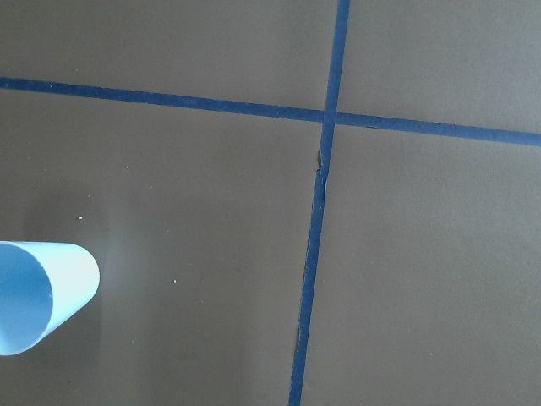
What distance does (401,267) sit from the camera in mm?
329

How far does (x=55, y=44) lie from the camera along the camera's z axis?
1.121 ft

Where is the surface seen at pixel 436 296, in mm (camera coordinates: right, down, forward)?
(138, 79, 328)

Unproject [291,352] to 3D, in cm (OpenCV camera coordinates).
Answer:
(1.7, 12.9, 33.4)

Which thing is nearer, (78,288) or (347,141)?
(78,288)

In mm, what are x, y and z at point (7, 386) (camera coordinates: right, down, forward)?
(-237, 165, 348)

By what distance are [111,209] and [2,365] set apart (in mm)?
173

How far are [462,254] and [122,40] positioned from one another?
0.34m

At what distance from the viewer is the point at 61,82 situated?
1.122ft

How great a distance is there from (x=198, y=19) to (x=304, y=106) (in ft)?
0.39

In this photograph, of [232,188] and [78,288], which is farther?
[232,188]

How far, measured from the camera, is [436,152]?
32.6cm

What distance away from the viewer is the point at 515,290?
12.76 inches

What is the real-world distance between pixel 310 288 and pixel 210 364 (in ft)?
0.36

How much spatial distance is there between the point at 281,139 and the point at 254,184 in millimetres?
46

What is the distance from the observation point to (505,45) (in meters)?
0.32

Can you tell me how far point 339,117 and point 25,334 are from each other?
29.2 cm

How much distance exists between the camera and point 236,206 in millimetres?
335

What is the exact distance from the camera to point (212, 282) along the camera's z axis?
0.34 m

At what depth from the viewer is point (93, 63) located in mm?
340
